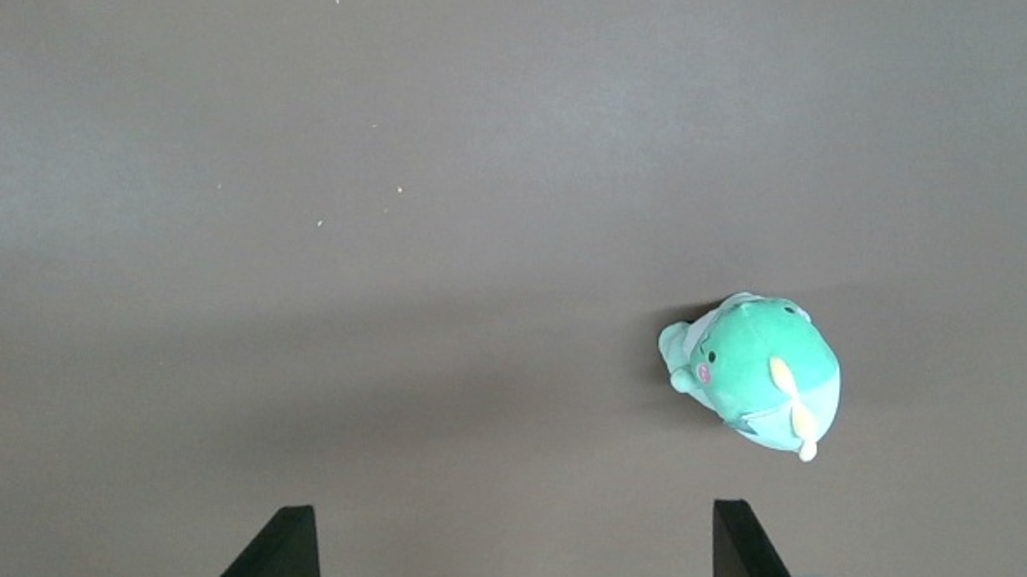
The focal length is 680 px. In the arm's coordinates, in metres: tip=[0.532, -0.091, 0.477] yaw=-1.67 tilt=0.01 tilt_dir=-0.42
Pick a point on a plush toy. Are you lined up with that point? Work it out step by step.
Plush toy: at (755, 362)
Going straight down, the gripper lands at: (542, 281)
Error right in the image ~ 0.150 m
Error up in the image ~ -0.038 m
Image right, in the arm's axes = (cos(yaw), sin(yaw)) = (cos(-1.67), sin(-1.67)) = (-0.099, -0.995)
Image up, in the arm's axes = (-sin(yaw), cos(yaw)) = (0.995, -0.099)
Move = error right * image right + error up * image up = 0.150 * (-0.099, -0.995) + (-0.038) * (0.995, -0.099) = (-0.053, -0.145) m
Target = tip + move = (0.532, -0.091) + (-0.053, -0.145) = (0.479, -0.236) m
Length of the move = sqrt((-0.053)**2 + (-0.145)**2) = 0.154 m
Lined up (within 0.02 m)? 0.154 >= 0.02, so no
